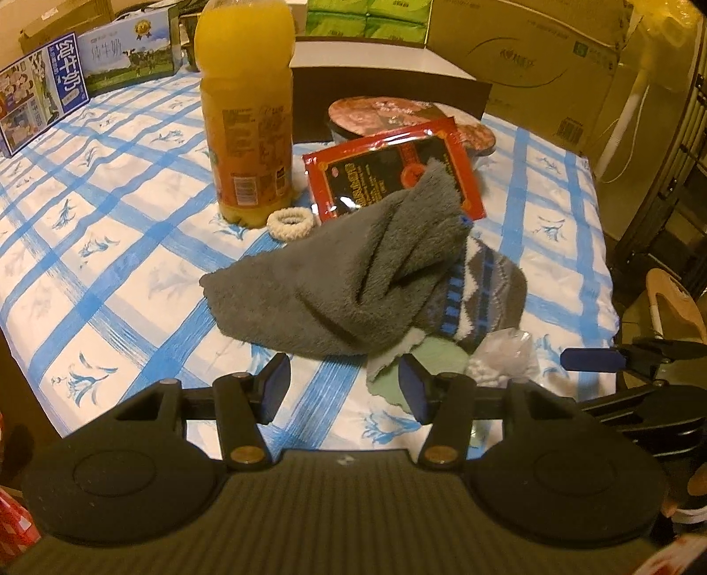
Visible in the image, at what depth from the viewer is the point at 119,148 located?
0.424m

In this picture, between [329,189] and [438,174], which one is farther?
[329,189]

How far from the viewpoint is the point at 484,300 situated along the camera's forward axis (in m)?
0.251

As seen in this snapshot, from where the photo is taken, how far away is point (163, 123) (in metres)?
0.479

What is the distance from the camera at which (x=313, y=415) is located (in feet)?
0.727

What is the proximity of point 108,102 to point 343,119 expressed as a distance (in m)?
0.684

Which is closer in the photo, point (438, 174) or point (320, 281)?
point (320, 281)

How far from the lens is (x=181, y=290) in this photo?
275 mm

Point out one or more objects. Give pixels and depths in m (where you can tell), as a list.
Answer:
- patterned grey-and-blue sock (477, 304): 0.248 m
- red snack packet (389, 168): 0.307 m
- fuzzy grey sock (345, 274): 0.208 m
- round noodle bowl (410, 115): 0.353 m
- dark box (389, 71): 0.383 m
- cream hair tie (290, 217)

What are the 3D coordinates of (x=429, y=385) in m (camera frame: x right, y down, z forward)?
(0.029, 0.035, 0.105)

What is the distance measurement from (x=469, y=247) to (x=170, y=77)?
852mm

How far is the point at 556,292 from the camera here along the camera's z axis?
316 mm

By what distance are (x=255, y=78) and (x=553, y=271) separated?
37.1cm

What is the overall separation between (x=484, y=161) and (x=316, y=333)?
0.409m

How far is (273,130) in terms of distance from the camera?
0.267 metres

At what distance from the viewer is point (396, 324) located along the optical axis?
224 millimetres

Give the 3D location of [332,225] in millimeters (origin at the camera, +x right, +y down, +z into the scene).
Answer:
(-9, -42, 253)

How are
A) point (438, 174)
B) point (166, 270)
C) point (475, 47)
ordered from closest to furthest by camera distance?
point (438, 174)
point (166, 270)
point (475, 47)
